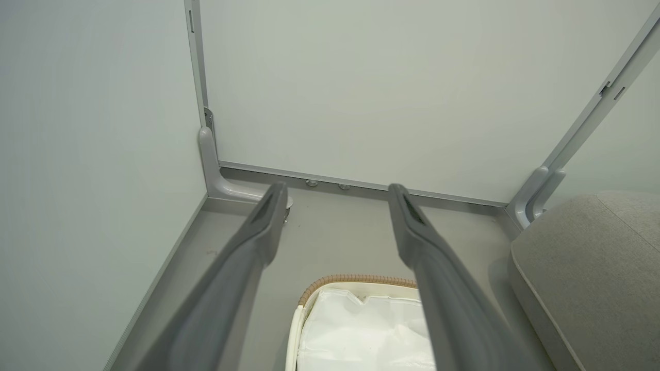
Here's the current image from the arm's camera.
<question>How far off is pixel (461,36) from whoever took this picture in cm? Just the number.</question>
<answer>52.5</answer>
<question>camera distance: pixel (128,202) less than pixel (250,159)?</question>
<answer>Yes</answer>
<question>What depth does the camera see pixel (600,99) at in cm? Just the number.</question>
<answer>60.9</answer>
